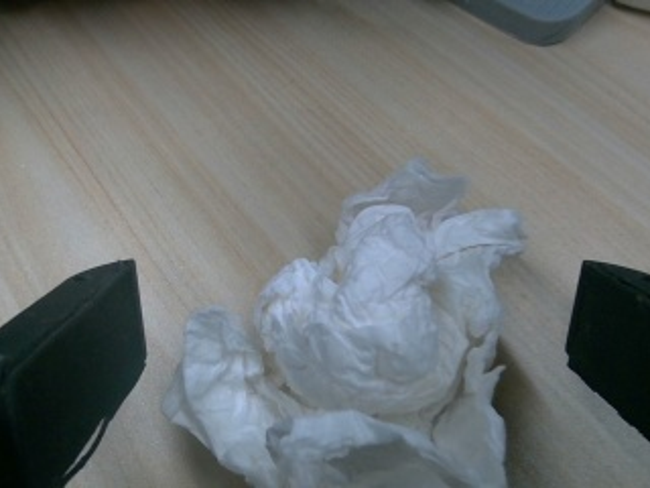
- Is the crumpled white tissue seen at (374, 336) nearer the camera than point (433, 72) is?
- Yes.
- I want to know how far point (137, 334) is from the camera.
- 8.0 cm.
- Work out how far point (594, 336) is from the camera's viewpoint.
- 7.9 cm.
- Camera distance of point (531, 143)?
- 13.6 cm.
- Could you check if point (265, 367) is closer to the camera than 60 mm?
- No.
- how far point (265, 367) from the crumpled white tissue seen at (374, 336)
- 2.4 cm.
